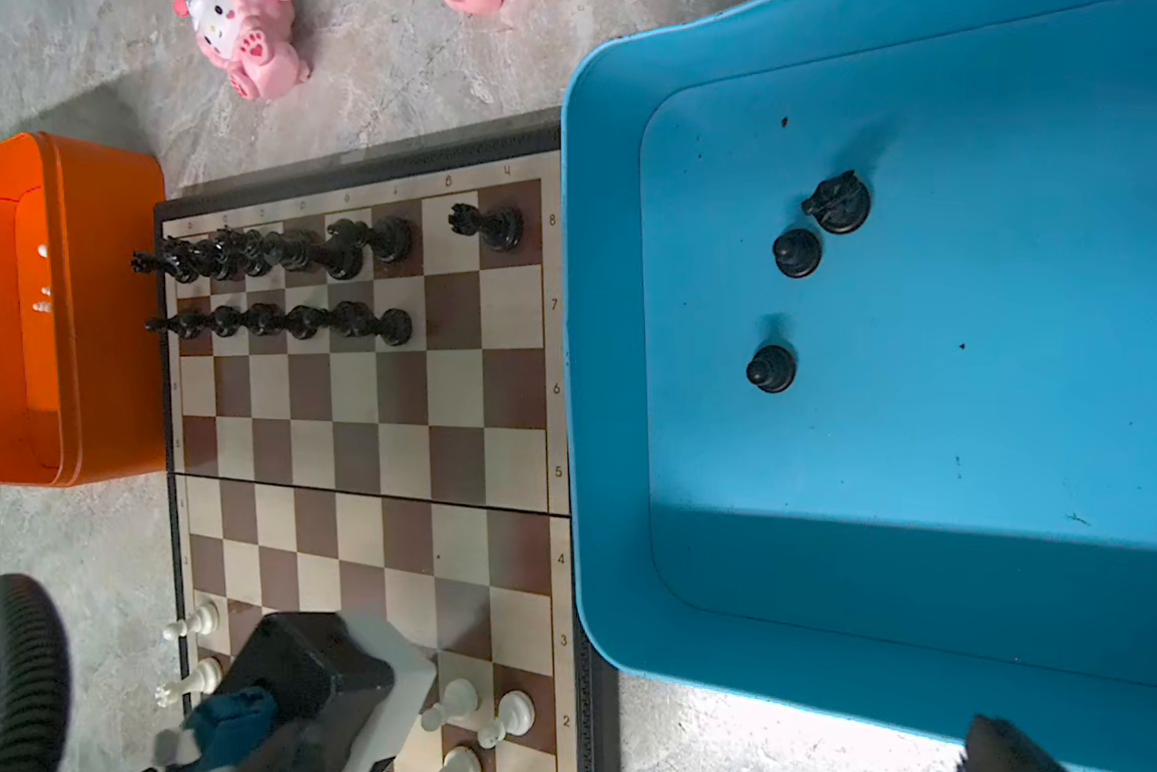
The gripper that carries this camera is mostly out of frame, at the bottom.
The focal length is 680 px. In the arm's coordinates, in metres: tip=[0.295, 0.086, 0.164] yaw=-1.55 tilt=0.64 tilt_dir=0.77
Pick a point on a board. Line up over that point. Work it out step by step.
Board: pixel (364, 463)
Spot straight below the gripper: (837, 524)
Gap right in the picture ≈ -0.215 m
Gap up in the picture ≈ 0.007 m
Picture right, in the arm's axes = (cos(yaw), sin(yaw)) = (cos(-1.55), sin(-1.55)) = (0.021, -1.000)
Picture up, in the arm's axes = (-sin(yaw), cos(yaw)) = (1.000, 0.021)
Move = gap right * picture right + gap up * picture up = -0.215 * (0.021, -1.000) + 0.007 * (1.000, 0.021) = (0.002, 0.215) m
Target = tip + move = (0.295, 0.086) + (0.002, 0.215) = (0.297, 0.301) m
Distance to move = sqrt(0.002^2 + 0.215^2) = 0.215 m
Already lined up (within 0.02 m)? 0.215 >= 0.02, so no
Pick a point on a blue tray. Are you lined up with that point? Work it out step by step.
Blue tray: pixel (1031, 513)
Spot straight below the gripper: (837, 524)
Gap right in the picture ≈ 0.057 m
Gap up in the picture ≈ 0.009 m
Picture right, in the arm's axes = (cos(yaw), sin(yaw)) = (cos(-1.55), sin(-1.55)) = (0.021, -1.000)
Picture up, in the arm's axes = (-sin(yaw), cos(yaw)) = (1.000, 0.021)
Move = gap right * picture right + gap up * picture up = 0.057 * (0.021, -1.000) + 0.009 * (1.000, 0.021) = (0.010, -0.057) m
Target = tip + move = (0.295, 0.086) + (0.010, -0.057) = (0.305, 0.029) m
Distance to move = sqrt(0.010^2 + (-0.057)^2) = 0.058 m
Lined up (within 0.02 m)? 0.058 >= 0.02, so no
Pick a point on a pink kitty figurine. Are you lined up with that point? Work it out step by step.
Pink kitty figurine: pixel (236, 3)
Spot straight below the gripper: (837, 524)
Gap right in the picture ≈ -0.267 m
Gap up in the picture ≈ 0.208 m
Picture right, in the arm's axes = (cos(yaw), sin(yaw)) = (cos(-1.55), sin(-1.55)) = (0.021, -1.000)
Picture up, in the arm's axes = (-sin(yaw), cos(yaw)) = (1.000, 0.021)
Move = gap right * picture right + gap up * picture up = -0.267 * (0.021, -1.000) + 0.208 * (1.000, 0.021) = (0.202, 0.271) m
Target = tip + move = (0.295, 0.086) + (0.202, 0.271) = (0.497, 0.357) m
Distance to move = sqrt(0.202^2 + 0.271^2) = 0.338 m
Lined up (within 0.02 m)? 0.338 >= 0.02, so no
